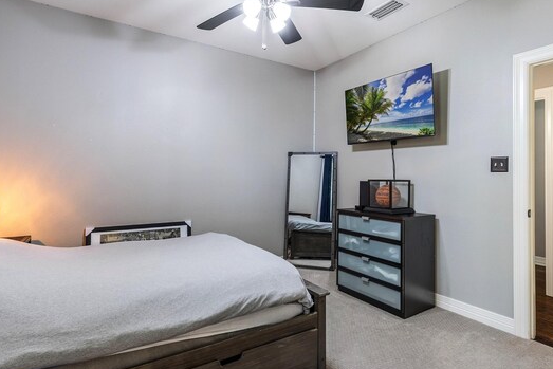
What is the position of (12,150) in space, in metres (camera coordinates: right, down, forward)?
(-2.20, -0.28, 2.72)

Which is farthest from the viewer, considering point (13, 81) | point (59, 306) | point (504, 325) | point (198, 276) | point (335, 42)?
point (335, 42)

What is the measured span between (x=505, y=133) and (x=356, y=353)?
76.5 inches

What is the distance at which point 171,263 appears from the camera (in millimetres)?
1756

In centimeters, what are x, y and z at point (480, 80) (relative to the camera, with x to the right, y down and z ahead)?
(166, -84, 241)

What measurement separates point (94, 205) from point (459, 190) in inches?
130

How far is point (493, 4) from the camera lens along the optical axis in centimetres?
232

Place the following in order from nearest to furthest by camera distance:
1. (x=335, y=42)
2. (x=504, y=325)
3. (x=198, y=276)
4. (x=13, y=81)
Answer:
(x=198, y=276), (x=504, y=325), (x=13, y=81), (x=335, y=42)

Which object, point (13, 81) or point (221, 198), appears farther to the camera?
point (221, 198)

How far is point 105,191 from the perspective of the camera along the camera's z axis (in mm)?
3054

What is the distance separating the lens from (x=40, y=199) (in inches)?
111

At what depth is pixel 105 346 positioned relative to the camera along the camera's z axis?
1229 mm

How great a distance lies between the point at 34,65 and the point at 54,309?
8.14 ft

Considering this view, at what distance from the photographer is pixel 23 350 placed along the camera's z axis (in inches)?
43.7

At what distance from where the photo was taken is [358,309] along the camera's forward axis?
267 centimetres

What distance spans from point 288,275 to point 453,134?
1978 mm

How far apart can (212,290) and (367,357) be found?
1166mm

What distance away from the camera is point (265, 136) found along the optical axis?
155 inches

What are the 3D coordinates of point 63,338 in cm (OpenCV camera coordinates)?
(-77, 56, 117)

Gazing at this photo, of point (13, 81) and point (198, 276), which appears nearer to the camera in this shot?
point (198, 276)

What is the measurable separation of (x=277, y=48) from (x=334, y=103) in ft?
3.27

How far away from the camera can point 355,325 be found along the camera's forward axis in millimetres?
2388
